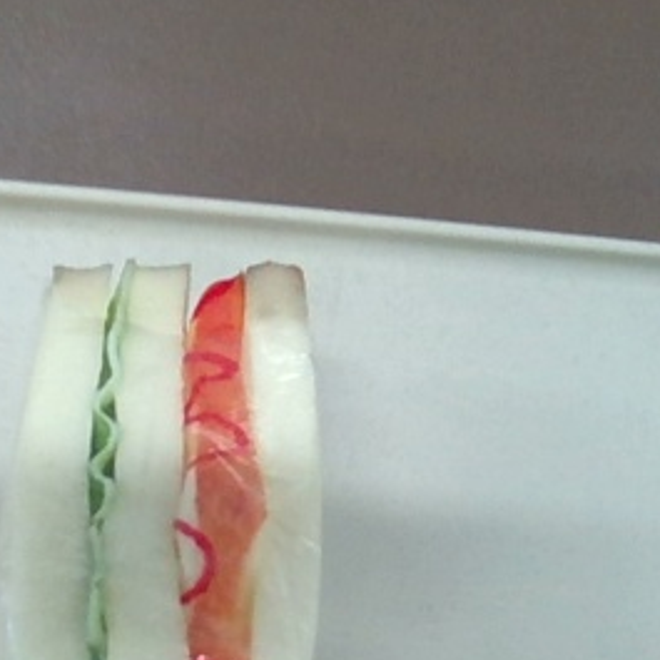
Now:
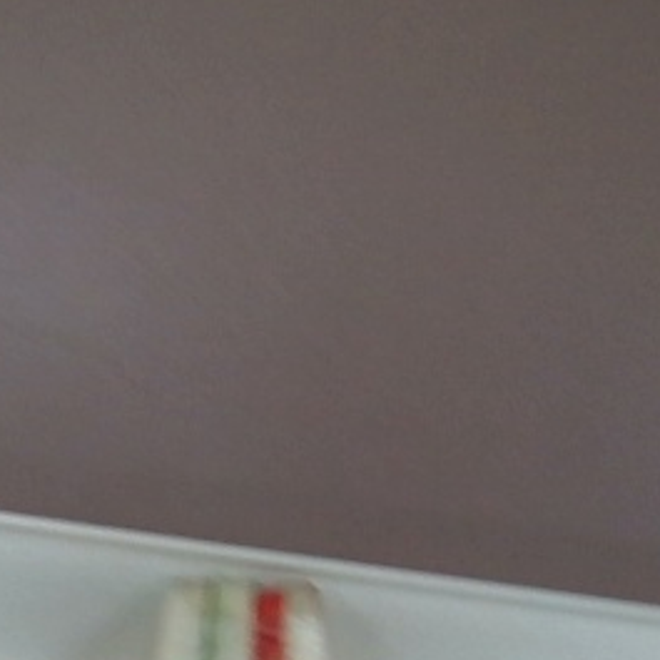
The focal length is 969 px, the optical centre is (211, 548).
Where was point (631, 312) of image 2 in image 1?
out of view
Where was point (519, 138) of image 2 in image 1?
out of view
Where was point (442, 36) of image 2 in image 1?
out of view
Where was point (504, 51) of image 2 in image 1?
out of view
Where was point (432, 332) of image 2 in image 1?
out of view
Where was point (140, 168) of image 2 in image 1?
out of view
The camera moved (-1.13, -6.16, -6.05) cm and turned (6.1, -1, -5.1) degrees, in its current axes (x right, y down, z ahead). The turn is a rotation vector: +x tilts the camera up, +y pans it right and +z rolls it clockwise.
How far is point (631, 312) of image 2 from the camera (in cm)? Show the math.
Same point in image 1: out of view, so can't triangulate
Depth by eye ≈ 31.9 cm
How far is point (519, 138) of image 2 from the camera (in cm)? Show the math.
Same point in image 1: out of view, so can't triangulate
Depth by eye ≈ 30.7 cm
